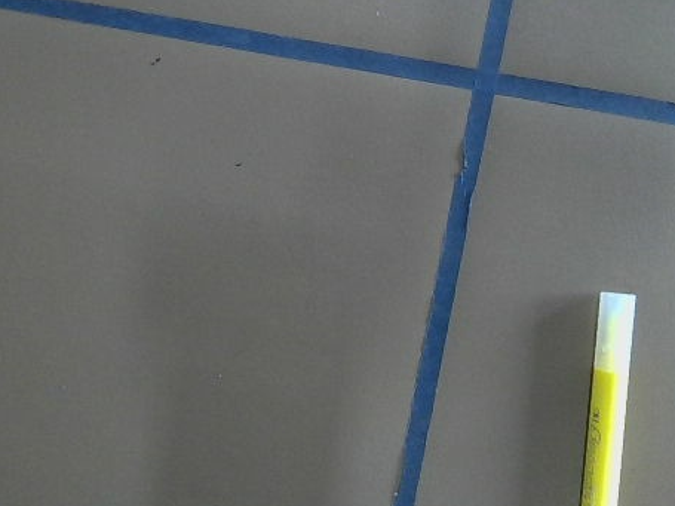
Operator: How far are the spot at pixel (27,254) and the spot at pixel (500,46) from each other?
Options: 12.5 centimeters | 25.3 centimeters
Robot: 25.3 centimeters
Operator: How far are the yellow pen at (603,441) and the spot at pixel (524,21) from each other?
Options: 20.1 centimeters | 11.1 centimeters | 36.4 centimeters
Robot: 20.1 centimeters
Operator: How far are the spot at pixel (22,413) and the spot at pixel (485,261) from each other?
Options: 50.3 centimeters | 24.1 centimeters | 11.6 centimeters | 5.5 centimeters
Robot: 24.1 centimeters
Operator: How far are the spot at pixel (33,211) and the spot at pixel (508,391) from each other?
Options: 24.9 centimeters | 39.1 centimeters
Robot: 24.9 centimeters
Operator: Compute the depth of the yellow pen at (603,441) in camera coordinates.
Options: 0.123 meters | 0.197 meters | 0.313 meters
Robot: 0.313 meters
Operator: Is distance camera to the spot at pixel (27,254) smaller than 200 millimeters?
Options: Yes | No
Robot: No
